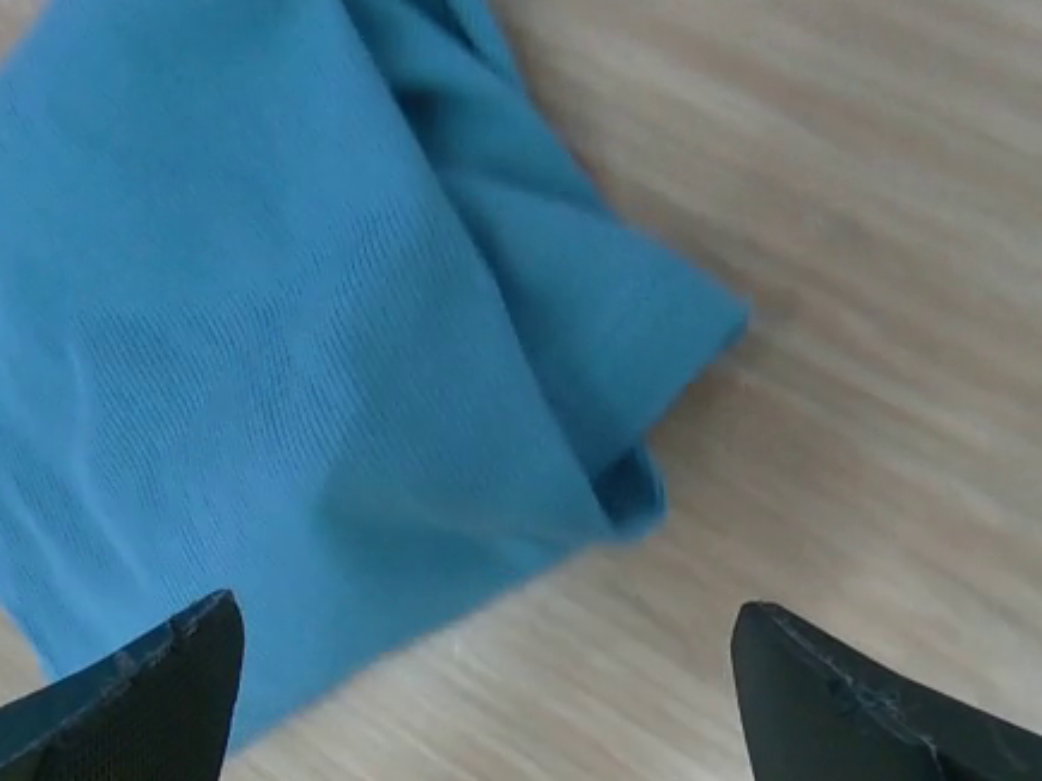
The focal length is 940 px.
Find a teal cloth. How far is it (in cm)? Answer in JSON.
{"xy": [245, 295], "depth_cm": 18.7}
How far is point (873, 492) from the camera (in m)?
0.184
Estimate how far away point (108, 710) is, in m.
0.097
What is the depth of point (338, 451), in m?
0.178
